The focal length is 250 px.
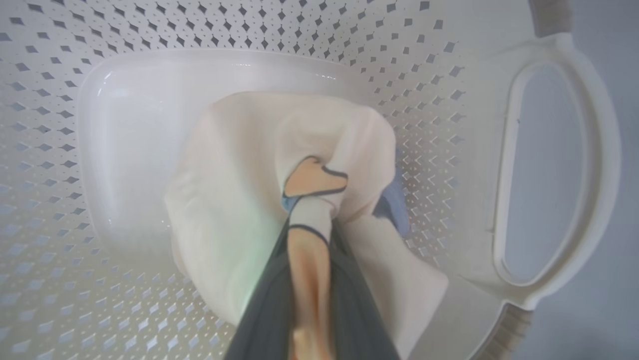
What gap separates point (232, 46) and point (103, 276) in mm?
204

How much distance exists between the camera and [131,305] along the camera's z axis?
0.176m

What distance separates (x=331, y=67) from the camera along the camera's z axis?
0.186 m

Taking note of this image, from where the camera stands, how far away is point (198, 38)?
0.555 ft

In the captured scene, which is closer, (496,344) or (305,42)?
(496,344)

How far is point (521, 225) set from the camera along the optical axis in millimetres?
252

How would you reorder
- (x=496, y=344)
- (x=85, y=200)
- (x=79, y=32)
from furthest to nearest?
(x=85, y=200)
(x=79, y=32)
(x=496, y=344)

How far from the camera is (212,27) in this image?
0.160 m

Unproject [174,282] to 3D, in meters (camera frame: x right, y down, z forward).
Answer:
(-0.117, 0.088, 0.199)

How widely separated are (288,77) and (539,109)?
0.801 ft

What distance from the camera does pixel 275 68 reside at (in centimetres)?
19.0

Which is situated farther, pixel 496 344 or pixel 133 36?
pixel 133 36

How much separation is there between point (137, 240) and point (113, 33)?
0.163 meters

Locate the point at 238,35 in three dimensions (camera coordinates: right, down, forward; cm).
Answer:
(-5.5, -9.7, 16.8)

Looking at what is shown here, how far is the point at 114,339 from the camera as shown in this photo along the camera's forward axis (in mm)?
153

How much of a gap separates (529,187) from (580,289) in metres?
0.156

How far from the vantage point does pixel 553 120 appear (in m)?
0.234
